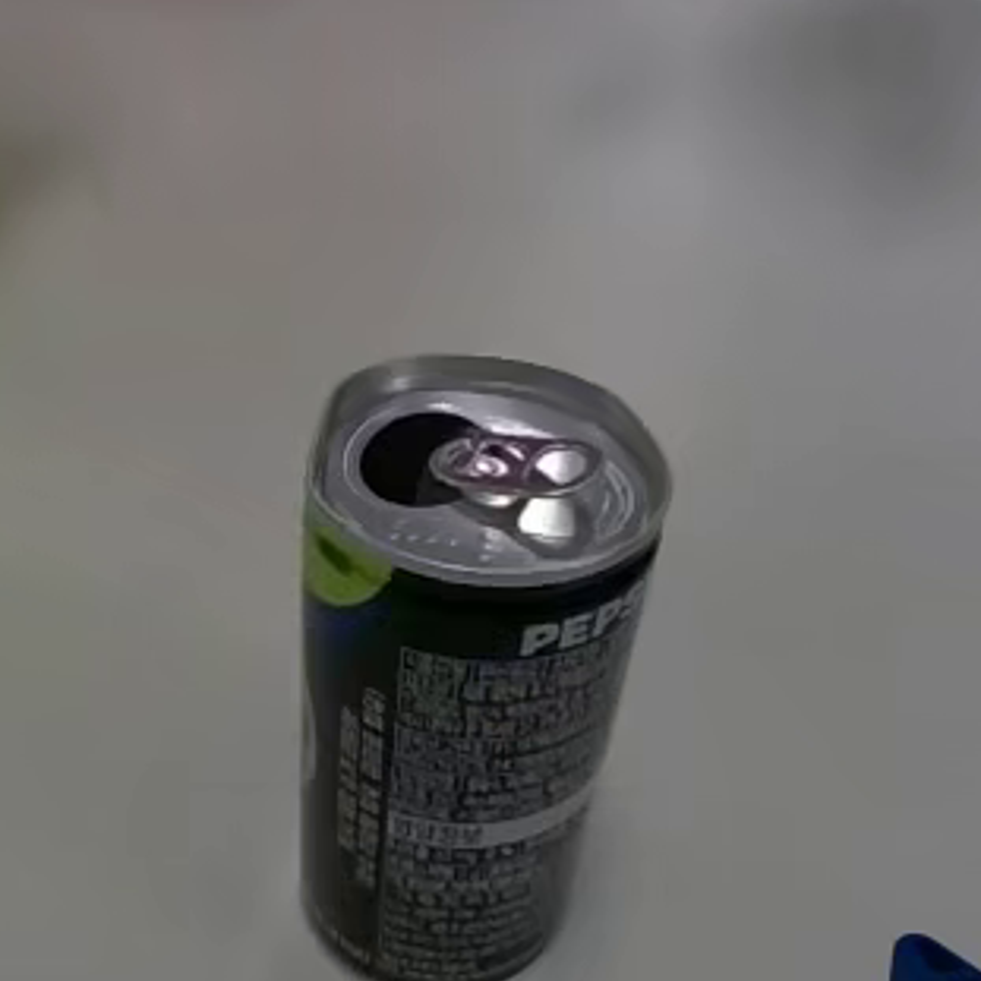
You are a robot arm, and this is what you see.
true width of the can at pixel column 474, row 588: 4.8cm
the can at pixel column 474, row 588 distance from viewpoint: 16.1cm
